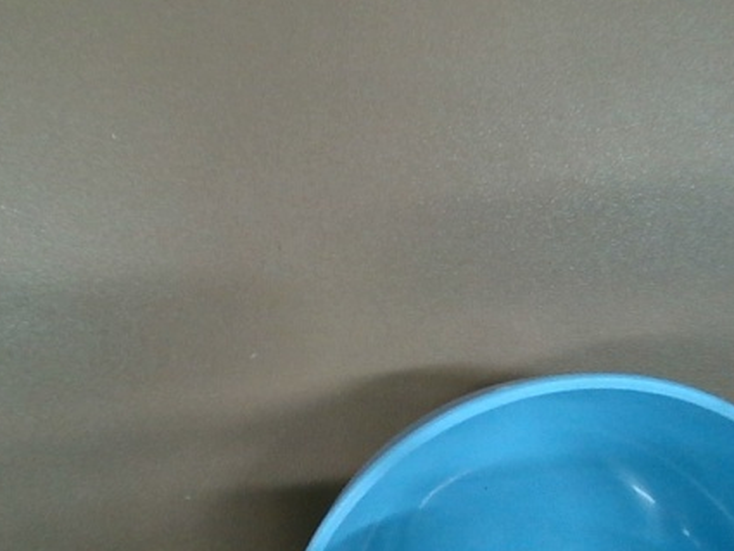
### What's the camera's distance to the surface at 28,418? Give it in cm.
18.7

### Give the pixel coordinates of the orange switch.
not found

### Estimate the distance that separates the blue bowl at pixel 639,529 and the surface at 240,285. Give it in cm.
13.4

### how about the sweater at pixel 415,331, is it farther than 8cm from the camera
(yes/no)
not in the image

